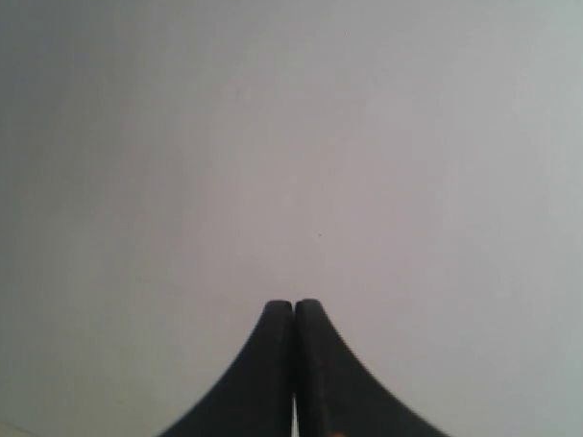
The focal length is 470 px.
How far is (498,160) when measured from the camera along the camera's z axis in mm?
742

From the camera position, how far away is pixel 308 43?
799 mm

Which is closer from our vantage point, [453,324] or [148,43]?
[453,324]

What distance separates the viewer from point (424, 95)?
75.9 cm

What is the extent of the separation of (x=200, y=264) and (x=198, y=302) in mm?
70

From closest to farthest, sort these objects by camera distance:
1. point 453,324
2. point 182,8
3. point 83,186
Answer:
point 453,324, point 182,8, point 83,186

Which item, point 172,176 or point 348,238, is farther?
point 172,176

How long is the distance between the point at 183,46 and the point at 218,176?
0.244 m

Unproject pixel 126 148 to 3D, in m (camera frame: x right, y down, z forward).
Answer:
(-0.314, -0.134, 0.898)

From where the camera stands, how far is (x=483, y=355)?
0.768 meters

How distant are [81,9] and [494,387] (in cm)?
99.4

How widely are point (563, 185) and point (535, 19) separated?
25.6 centimetres

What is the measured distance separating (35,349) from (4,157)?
392 millimetres

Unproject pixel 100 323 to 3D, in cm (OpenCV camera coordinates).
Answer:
(-37.5, 20.5, 94.1)

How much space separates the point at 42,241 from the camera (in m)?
0.953

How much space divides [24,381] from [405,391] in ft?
2.461

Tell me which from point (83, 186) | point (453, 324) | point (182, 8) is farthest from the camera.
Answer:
point (83, 186)

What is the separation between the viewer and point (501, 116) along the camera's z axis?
0.735 metres

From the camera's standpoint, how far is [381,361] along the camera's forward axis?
0.806 meters

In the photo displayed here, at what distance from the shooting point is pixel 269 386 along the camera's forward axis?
80 mm

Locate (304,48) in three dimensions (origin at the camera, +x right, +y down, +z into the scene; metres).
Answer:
(0.023, -0.290, 0.801)

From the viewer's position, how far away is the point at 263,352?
91mm
